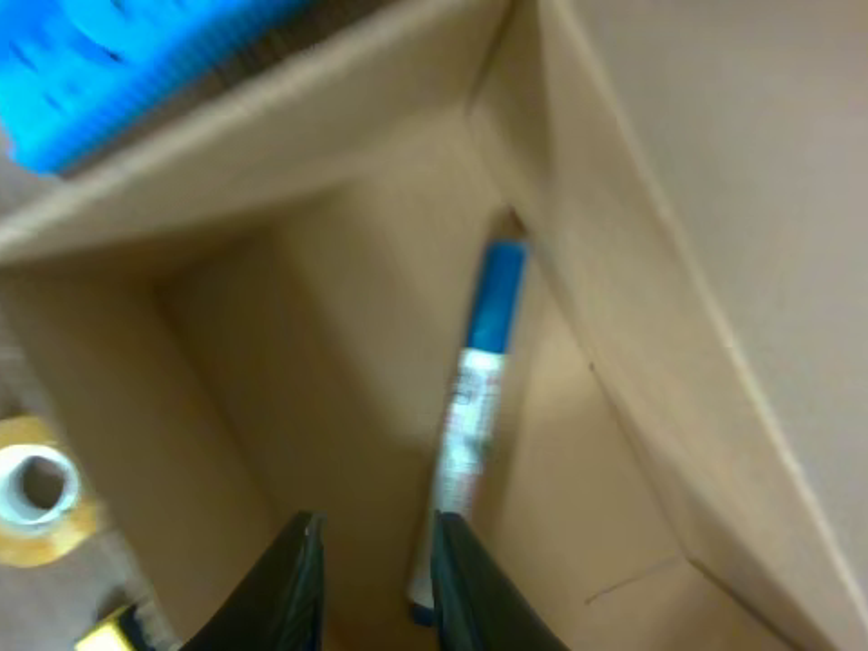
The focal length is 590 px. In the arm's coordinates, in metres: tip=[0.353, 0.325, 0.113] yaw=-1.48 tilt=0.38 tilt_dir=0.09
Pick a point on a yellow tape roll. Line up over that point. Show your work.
Yellow tape roll: at (20, 532)
Going straight down, the gripper lands at: (380, 402)
Offset right in the picture: about -0.129 m
Offset up in the picture: about -0.046 m
Picture right, in the arm's axes = (cos(yaw), sin(yaw)) = (cos(-1.48), sin(-1.48)) = (0.091, -0.996)
Picture up, in the arm's axes = (-sin(yaw), cos(yaw)) = (0.996, 0.091)
Move = offset right * picture right + offset up * picture up = -0.129 * (0.091, -0.996) + (-0.046) * (0.996, 0.091) = (-0.058, 0.124) m
New position = tip + move = (0.353, 0.325) + (-0.058, 0.124) = (0.295, 0.449) m
Distance to move = sqrt((-0.058)^2 + 0.124^2) = 0.137 m
Lined up already (within 0.02 m)? 0.137 >= 0.02, so no
